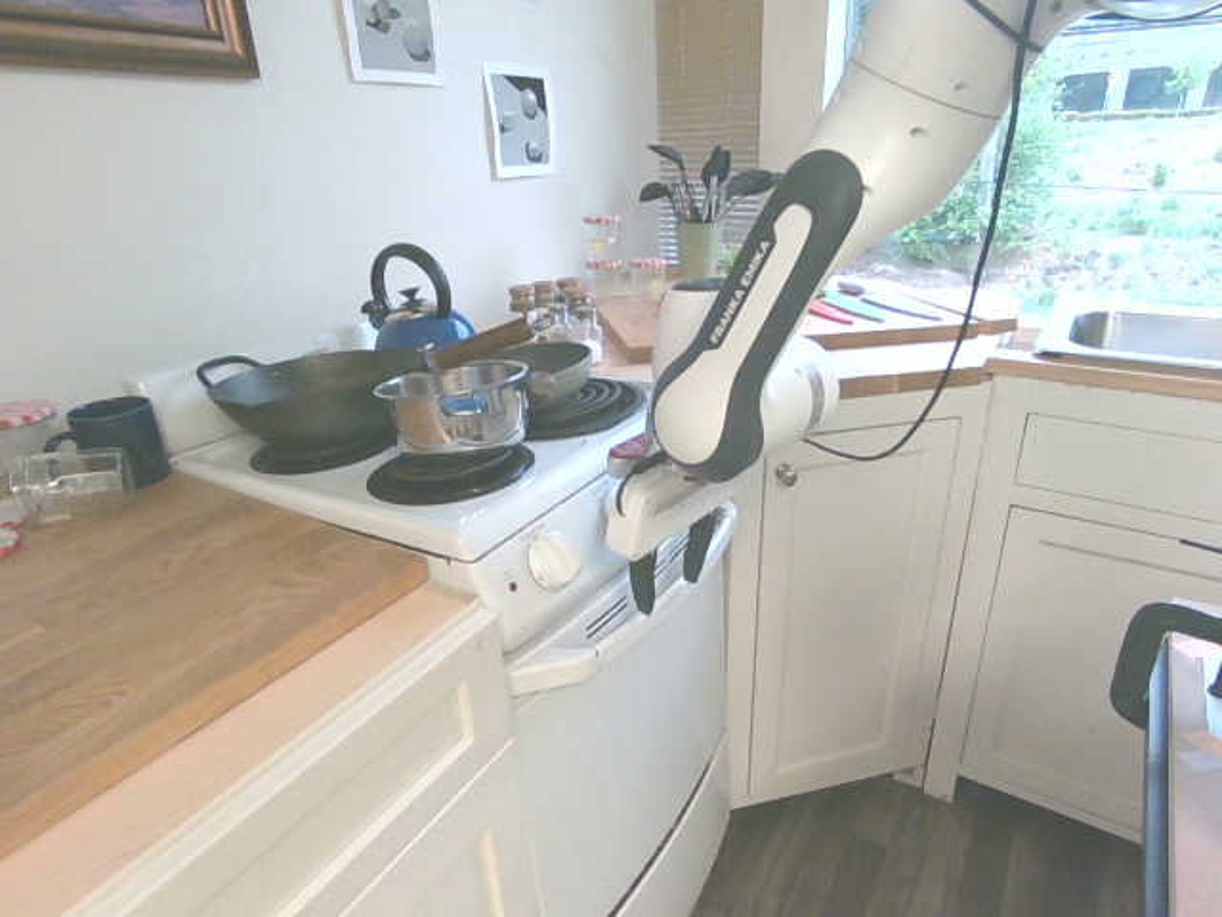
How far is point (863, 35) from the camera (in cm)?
49.4
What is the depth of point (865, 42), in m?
0.489
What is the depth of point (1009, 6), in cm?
43.8
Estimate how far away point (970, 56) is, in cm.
45.2
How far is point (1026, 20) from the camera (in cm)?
44.5
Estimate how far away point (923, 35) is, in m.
0.456
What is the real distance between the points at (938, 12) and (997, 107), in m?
0.073
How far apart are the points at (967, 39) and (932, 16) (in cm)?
2.5
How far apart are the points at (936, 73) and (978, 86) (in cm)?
2.8
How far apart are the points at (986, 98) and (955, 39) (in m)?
0.043
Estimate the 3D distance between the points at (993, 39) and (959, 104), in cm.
3.7
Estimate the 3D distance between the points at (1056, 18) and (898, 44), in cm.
8.6
